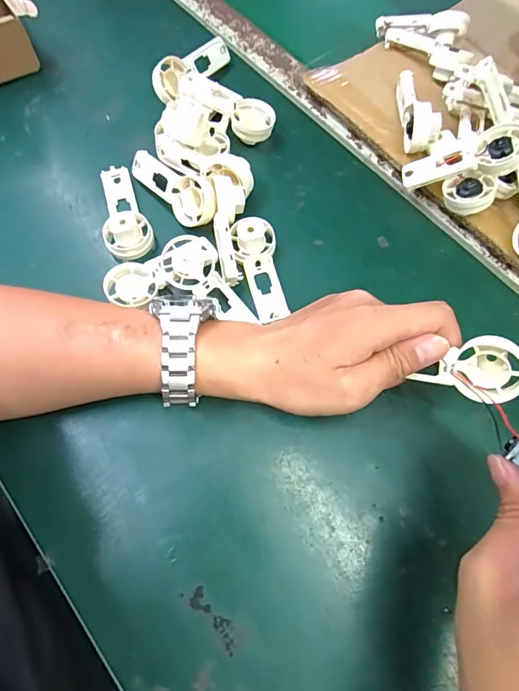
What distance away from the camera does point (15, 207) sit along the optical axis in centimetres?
44.0

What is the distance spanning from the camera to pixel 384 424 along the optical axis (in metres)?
0.31

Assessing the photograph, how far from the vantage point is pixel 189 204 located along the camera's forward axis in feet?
1.17

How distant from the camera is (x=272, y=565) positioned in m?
0.28

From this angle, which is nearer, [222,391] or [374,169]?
[222,391]

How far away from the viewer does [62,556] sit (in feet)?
0.92

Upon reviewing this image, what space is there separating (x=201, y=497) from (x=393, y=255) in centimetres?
25.2

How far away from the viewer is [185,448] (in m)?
0.30

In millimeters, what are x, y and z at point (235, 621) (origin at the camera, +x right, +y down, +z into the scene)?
(-15, 176, 265)

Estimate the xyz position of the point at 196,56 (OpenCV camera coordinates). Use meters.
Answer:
(-0.062, -0.283, 0.409)

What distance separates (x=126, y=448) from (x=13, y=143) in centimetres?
31.5

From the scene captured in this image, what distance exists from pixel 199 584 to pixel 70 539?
0.09 meters

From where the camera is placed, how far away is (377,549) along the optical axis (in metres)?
0.28

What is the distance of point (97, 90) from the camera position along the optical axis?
1.382 ft

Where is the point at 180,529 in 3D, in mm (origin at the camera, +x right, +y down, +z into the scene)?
(-54, 126, 285)

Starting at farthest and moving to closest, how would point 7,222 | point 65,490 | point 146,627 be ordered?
1. point 7,222
2. point 65,490
3. point 146,627

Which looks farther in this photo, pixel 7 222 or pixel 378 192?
pixel 7 222

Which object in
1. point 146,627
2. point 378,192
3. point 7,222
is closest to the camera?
point 146,627

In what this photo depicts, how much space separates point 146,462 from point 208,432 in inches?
1.90

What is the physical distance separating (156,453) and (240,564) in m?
0.10

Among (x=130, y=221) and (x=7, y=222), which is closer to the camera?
(x=130, y=221)

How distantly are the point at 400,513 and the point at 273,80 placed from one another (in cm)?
43.0

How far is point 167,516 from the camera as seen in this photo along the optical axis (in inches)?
11.33
